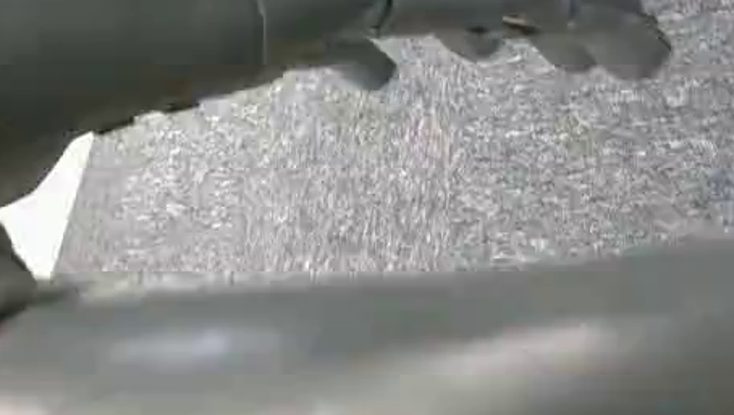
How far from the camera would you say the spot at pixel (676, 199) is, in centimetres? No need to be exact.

About 39 centimetres from the camera.

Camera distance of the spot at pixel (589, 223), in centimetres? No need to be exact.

It's about 42 centimetres away.

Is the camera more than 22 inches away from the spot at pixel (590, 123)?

no

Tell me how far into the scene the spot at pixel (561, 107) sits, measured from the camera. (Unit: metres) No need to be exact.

Estimated at 0.46 metres.

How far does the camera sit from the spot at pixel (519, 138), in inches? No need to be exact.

Around 19 inches.

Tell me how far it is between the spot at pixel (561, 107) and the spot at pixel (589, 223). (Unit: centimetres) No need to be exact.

It's about 9 centimetres.

